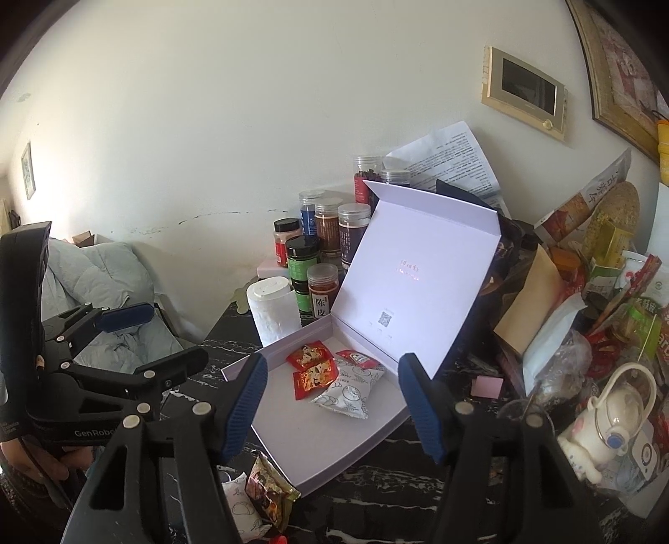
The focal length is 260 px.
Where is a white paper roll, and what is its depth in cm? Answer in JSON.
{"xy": [272, 303], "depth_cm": 40.8}
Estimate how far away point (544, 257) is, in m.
0.34
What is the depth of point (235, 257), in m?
0.70
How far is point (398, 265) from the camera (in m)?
0.39
